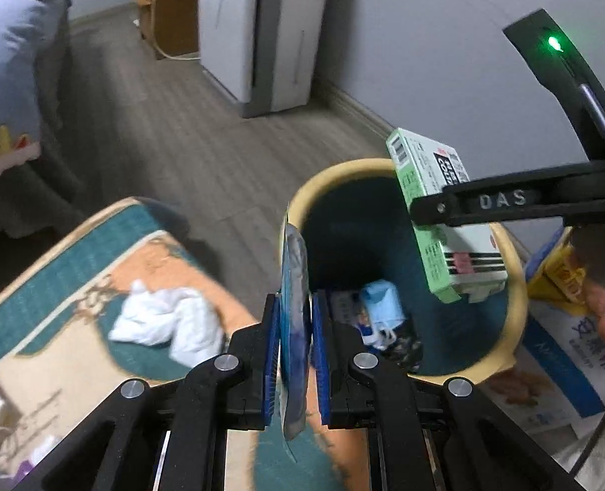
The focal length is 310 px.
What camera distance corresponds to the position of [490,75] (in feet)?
1.495

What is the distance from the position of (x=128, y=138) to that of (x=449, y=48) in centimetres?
82.5

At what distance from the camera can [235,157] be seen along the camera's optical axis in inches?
27.75

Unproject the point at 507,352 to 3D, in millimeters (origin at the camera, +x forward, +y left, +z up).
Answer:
(214, -179, -96)

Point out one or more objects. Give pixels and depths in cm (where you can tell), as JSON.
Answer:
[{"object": "thin silver blister pack", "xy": [294, 267]}, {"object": "patterned mat", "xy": [63, 257], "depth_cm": 24.0}, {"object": "box", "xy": [441, 241], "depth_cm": 17.8}, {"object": "white appliance", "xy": [267, 13], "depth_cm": 57.6}, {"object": "crumpled white tissue", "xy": [167, 322], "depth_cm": 21.6}, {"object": "bin", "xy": [297, 207], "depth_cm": 27.8}]

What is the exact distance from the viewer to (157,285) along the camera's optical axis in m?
0.243

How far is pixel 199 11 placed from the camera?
741mm

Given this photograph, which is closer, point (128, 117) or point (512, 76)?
point (512, 76)

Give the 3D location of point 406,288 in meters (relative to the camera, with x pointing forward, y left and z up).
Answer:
(0.465, -0.164, -0.069)

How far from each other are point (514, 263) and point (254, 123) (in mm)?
733

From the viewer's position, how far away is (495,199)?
112 millimetres

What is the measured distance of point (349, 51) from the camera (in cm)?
72.3

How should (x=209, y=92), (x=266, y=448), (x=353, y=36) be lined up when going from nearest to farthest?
(x=266, y=448)
(x=353, y=36)
(x=209, y=92)

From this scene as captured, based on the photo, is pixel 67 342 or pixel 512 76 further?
pixel 512 76

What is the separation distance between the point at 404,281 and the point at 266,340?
40.9 cm

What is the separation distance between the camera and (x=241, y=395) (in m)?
0.071

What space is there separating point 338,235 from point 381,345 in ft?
0.555

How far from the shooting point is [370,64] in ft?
2.271
